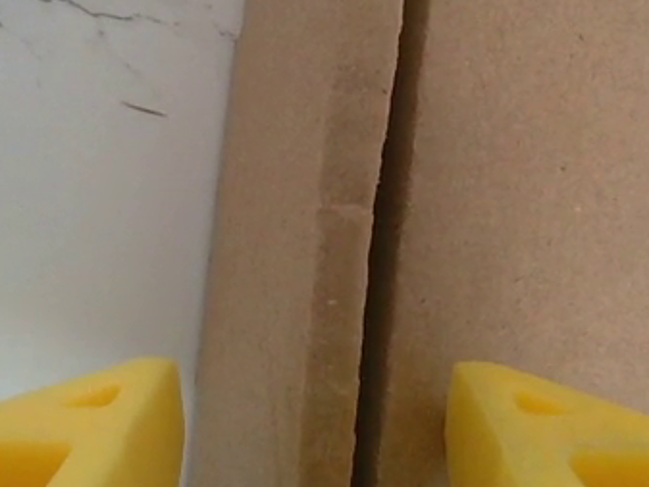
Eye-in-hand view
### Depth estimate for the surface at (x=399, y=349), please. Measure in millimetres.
Around 95 millimetres.

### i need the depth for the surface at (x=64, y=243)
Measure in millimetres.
It's 122 millimetres away.

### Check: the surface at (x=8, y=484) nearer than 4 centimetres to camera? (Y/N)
N

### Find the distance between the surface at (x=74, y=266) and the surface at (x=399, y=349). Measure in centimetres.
It's about 5.8 centimetres.

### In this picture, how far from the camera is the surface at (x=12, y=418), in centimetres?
Close to 7.6 centimetres.

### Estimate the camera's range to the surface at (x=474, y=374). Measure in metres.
Approximately 0.089 metres.

